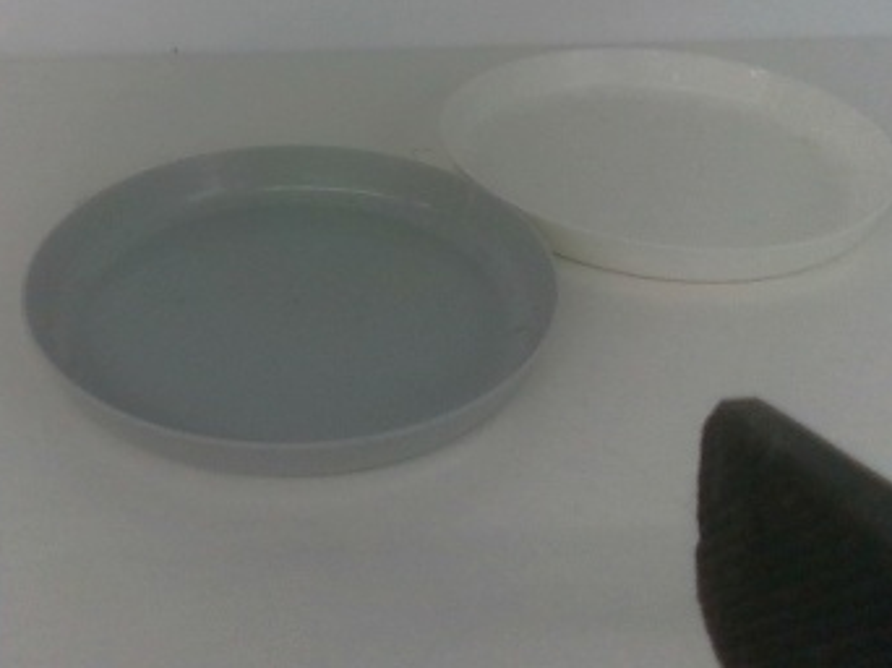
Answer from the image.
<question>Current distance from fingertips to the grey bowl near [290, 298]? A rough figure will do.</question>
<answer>Looks like 13 in.</answer>
